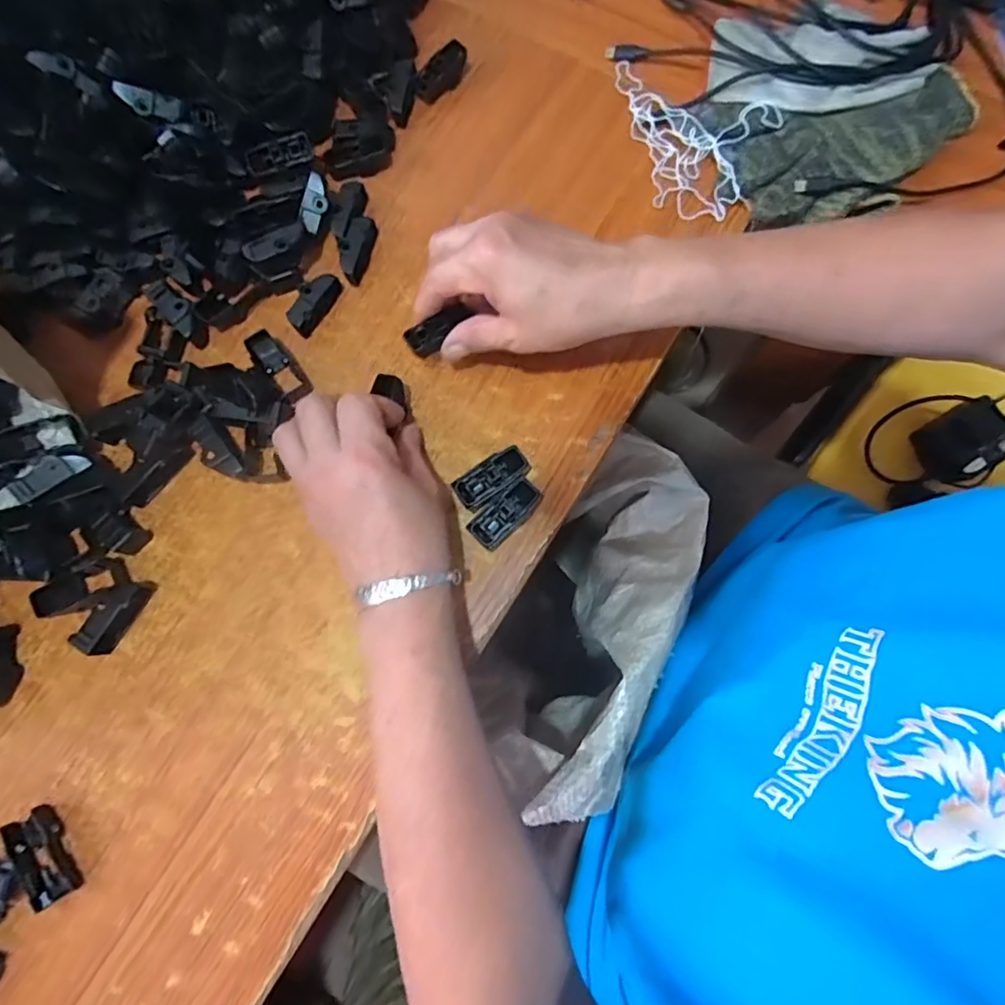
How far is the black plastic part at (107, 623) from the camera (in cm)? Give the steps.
Opposite edges: (135, 581), (82, 654)
Actual size ≈ 5.7 cm
Size in the image = √((135 − 82)² + (654 − 581)²) = 90 px
Focal length ≈ 570 px
Distance from the camera = focal length × actual size ÷ size in the image = 570 × 5.7 ÷ 90 = 36.1 cm
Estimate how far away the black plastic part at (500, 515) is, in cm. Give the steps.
Opposite edges: (476, 541), (534, 486)
Actual size ≈ 5.2 cm
Size in the image = √((534 − 476)² + (541 − 486)²) = 80 px
Distance from the camera = focal length × actual size ÷ size in the image = 570 × 5.2 ÷ 80 = 37.0 cm
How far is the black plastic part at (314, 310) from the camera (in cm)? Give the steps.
Opposite edges: (335, 275), (293, 328)
Actual size ≈ 4.7 cm
Size in the image = √((335 − 293)² + (328 − 275)²) = 68 px
Distance from the camera = focal length × actual size ÷ size in the image = 570 × 4.7 ÷ 68 = 39.4 cm
